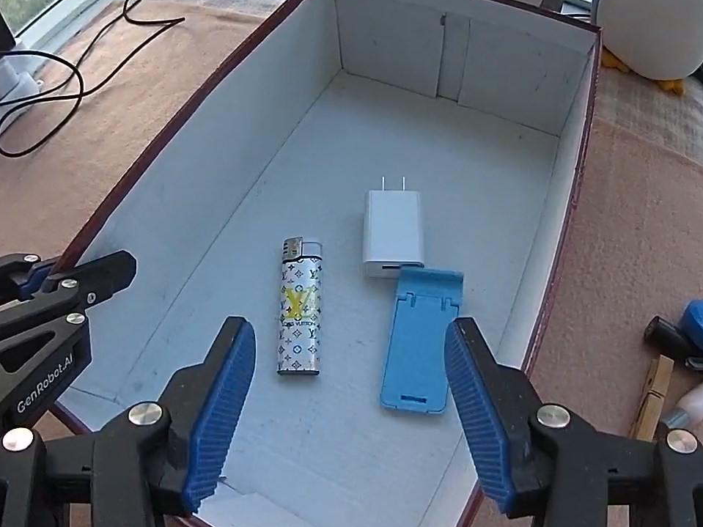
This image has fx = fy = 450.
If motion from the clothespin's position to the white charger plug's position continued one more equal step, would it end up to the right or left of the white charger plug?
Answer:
Left
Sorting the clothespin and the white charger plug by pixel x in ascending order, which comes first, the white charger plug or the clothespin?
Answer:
The white charger plug
